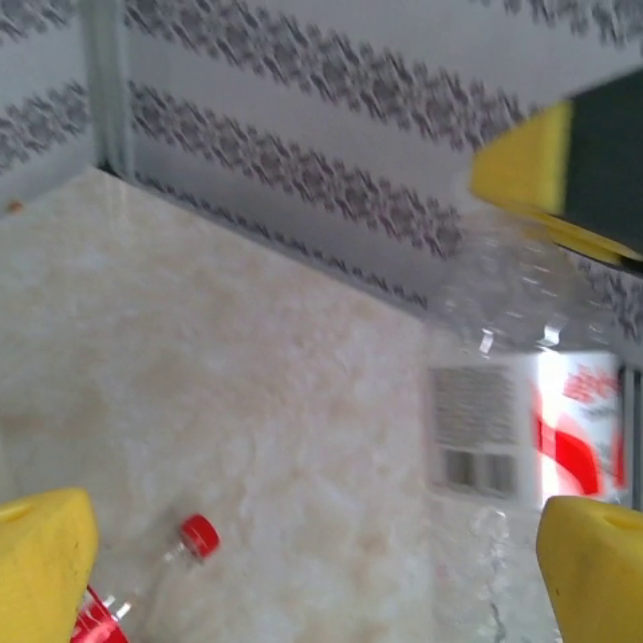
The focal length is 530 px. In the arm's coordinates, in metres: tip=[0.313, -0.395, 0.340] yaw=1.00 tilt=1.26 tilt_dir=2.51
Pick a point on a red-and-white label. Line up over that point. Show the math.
Red-and-white label: pixel (95, 623)
Going straight down, the gripper lands: below the picture
Error right in the picture ~ -0.079 m
Error up in the picture ~ 0.051 m
Picture right, in the arm's axes = (cos(yaw), sin(yaw)) = (cos(1.00), sin(1.00)) = (0.540, 0.841)
Picture up, in the arm's axes = (-sin(yaw), cos(yaw)) = (-0.841, 0.540)
Move = error right * picture right + error up * picture up = -0.079 * (0.540, 0.841) + 0.051 * (-0.841, 0.540) = (-0.086, -0.039) m
Target = tip + move = (0.313, -0.395) + (-0.086, -0.039) = (0.227, -0.434) m
Distance to move = sqrt((-0.086)**2 + (-0.039)**2) = 0.094 m
Lined up before the move (within 0.02 m)? 0.094 >= 0.02, so no
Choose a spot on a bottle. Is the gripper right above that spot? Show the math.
Bottle: pixel (127, 575)
Going straight down, the gripper lands: below the picture
Error right in the picture ~ -0.077 m
Error up in the picture ~ 0.100 m
Picture right, in the arm's axes = (cos(yaw), sin(yaw)) = (cos(1.00), sin(1.00)) = (0.540, 0.841)
Picture up, in the arm's axes = (-sin(yaw), cos(yaw)) = (-0.841, 0.540)
Move = error right * picture right + error up * picture up = -0.077 * (0.540, 0.841) + 0.100 * (-0.841, 0.540) = (-0.126, -0.011) m
Target = tip + move = (0.313, -0.395) + (-0.126, -0.011) = (0.187, -0.406) m
Distance to move = sqrt((-0.126)**2 + (-0.011)**2) = 0.126 m
Lined up (within 0.02 m)? 0.126 >= 0.02, so no
